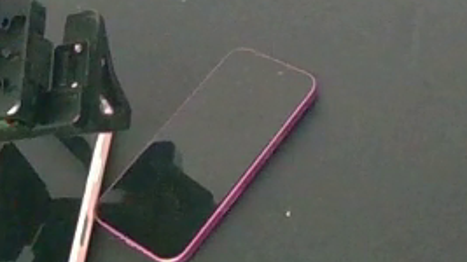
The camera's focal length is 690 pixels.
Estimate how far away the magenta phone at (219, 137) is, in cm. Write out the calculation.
Actual size ≈ 14.8 cm
Edges: (130, 246), (281, 62)
Apparent size = √((281 - 130)² + (246 - 62)²) = 238 px
Depth = focal length · actual size / apparent size = 690 · 14.8 / 238 = 42.9 cm
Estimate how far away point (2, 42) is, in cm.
31.9
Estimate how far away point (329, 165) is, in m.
0.402
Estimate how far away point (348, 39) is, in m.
0.460
